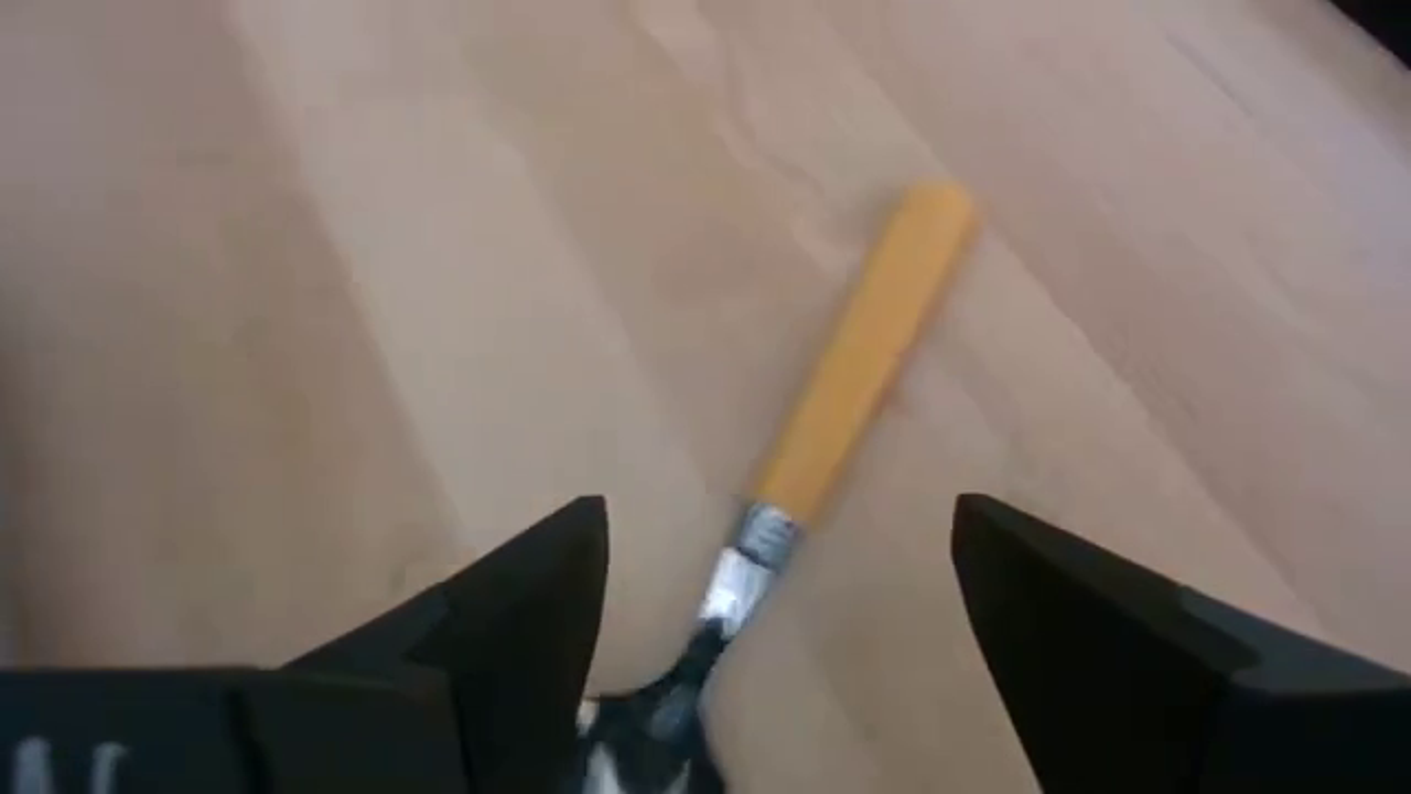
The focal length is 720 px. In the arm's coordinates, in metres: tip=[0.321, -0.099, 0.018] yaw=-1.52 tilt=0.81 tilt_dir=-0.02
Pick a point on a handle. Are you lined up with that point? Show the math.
Handle: at (913, 256)
Where the gripper would land if lowered straight down: (757, 562)
Gap right in the image ≈ 0.040 m
Gap up in the image ≈ 0.072 m
Image right, in the arm's axes = (cos(yaw), sin(yaw)) = (cos(-1.52), sin(-1.52)) = (0.051, -0.999)
Image up, in the arm's axes = (-sin(yaw), cos(yaw)) = (0.999, 0.051)
Move = gap right · image right + gap up · image up = 0.040 · (0.051, -0.999) + 0.072 · (0.999, 0.051) = (0.074, -0.036) m
Target = tip + move = (0.321, -0.099) + (0.074, -0.036) = (0.395, -0.135) m
Length of the move = √(0.074² + (-0.036)²) = 0.082 m
Lined up (within 0.02 m)? 0.082 ≥ 0.02, so no
